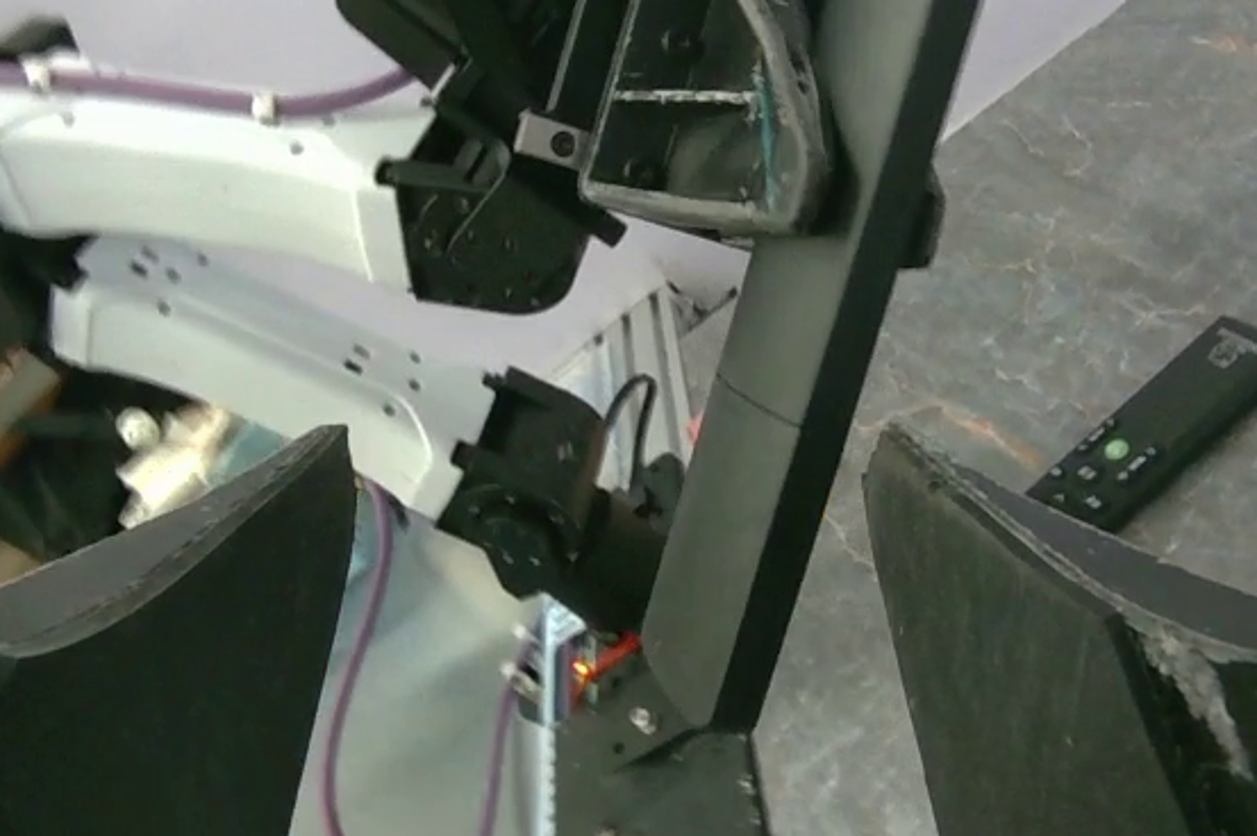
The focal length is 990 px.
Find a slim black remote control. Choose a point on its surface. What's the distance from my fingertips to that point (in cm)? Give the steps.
Where the fingertips would meet: pixel (609, 441), depth: about 15.0 cm
Slim black remote control: pixel (1237, 362), depth: about 37.6 cm
Forward = object depth - fingertip depth = 37.6 - 15.0 = 22.6 cm
Right of the fingertips: about 24.0 cm
Down from the fingertips: about -0.4 cm
Straight-line distance = sqrt(forward^2 + right^2 + down^2) = sqrt(22.6^2 + 24.0^2 + (-0.4)^2) = 33.0 cm
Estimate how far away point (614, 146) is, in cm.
21.9
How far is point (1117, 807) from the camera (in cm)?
7.3
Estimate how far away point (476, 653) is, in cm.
62.9
